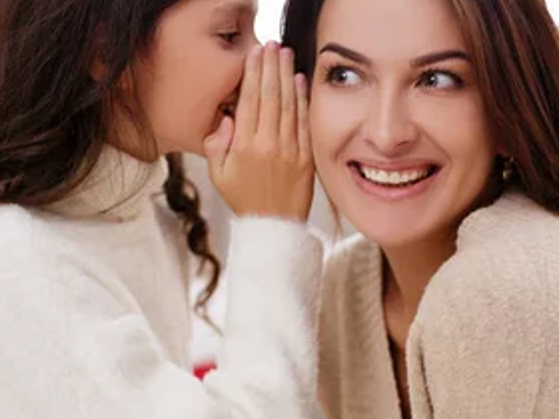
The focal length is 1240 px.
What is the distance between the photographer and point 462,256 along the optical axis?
1148 mm

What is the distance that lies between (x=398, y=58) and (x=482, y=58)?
8cm

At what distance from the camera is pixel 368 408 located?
4.75ft

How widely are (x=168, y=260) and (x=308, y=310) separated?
1.05 ft

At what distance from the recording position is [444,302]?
1.11m

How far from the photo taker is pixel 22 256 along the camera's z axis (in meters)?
1.22

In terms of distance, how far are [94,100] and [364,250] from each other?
15.5 inches

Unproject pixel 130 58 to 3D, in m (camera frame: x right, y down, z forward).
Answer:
(-0.16, -0.16, 1.35)

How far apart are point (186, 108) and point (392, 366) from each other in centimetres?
37

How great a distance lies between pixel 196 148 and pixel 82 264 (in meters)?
0.21

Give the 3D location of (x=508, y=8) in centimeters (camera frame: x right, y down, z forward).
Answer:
(22, -20, 121)

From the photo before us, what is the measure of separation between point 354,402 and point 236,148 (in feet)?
1.15

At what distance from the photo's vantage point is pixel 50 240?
1263 millimetres

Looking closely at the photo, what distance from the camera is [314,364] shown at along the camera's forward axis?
1248 millimetres

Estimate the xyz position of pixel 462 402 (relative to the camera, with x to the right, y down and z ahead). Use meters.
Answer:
(0.16, 0.17, 1.08)

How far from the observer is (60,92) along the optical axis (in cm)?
133

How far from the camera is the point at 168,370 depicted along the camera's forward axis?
1230 millimetres

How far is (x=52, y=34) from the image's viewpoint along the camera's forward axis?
1.32 metres
